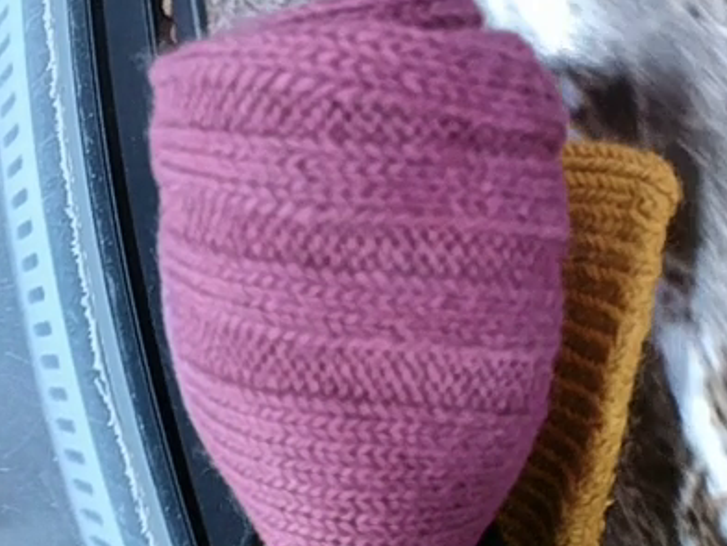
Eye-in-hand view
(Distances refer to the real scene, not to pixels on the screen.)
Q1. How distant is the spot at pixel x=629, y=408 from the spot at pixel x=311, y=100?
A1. 5.7 centimetres

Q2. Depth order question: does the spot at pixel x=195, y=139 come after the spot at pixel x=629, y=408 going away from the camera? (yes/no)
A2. No

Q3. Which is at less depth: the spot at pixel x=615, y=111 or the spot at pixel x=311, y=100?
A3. The spot at pixel x=311, y=100

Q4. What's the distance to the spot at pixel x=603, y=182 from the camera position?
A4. 7.1 centimetres

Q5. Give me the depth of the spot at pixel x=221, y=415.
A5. 5.7 centimetres

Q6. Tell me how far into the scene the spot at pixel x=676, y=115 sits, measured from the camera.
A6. 6.7 centimetres

